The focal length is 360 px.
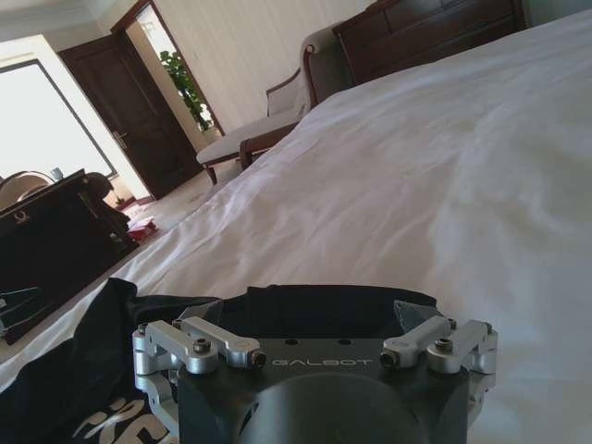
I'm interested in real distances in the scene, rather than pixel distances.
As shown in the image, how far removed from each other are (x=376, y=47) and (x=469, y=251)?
2.658 meters

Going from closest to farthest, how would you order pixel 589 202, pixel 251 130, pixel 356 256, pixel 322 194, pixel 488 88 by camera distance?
1. pixel 589 202
2. pixel 356 256
3. pixel 322 194
4. pixel 488 88
5. pixel 251 130

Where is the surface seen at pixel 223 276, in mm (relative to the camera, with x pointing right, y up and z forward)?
(-92, -69, 491)

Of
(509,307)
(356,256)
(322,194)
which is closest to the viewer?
(509,307)

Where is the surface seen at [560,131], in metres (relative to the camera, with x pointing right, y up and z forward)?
(0.294, 0.102, 0.392)

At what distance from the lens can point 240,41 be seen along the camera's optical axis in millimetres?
3689

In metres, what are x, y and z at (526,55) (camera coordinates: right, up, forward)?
(0.472, 0.340, 0.719)

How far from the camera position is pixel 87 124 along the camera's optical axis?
465.2 cm

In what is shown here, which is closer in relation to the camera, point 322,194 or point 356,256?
point 356,256

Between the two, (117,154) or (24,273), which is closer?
(24,273)

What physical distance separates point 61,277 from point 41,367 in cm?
308.8

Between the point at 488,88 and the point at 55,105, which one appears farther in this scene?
the point at 55,105

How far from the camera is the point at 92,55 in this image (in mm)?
4308

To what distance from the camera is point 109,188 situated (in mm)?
3691

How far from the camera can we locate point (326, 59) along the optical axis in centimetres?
280.2

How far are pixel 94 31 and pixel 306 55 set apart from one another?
10.925 ft

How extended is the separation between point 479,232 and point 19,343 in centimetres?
316.6

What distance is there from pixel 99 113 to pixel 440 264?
490.9cm

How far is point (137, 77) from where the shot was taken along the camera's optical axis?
15.281 ft

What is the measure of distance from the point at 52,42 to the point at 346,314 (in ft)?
16.966

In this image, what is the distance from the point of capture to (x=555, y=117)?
0.418 m

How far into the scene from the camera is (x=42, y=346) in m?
0.579

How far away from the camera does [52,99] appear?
15.368 ft
